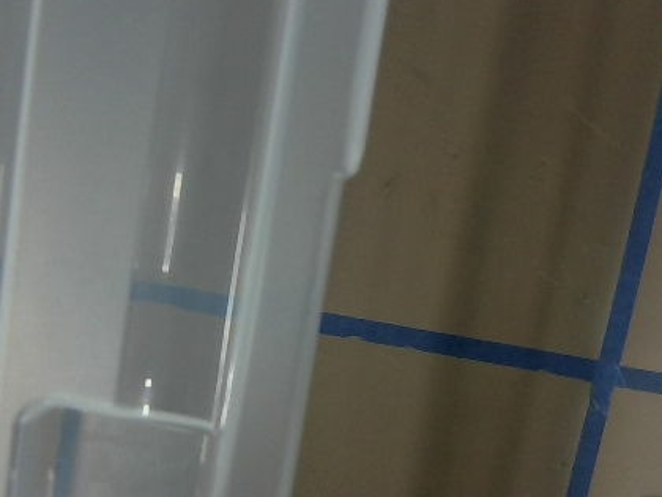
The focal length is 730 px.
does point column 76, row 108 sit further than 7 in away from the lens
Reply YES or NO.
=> YES.
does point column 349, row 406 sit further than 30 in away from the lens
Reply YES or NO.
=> NO.
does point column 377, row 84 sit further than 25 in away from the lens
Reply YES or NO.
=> NO.
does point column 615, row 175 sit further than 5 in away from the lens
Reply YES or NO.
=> YES.
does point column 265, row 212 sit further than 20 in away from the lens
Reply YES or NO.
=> NO.
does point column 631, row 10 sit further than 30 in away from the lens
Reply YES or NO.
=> NO.
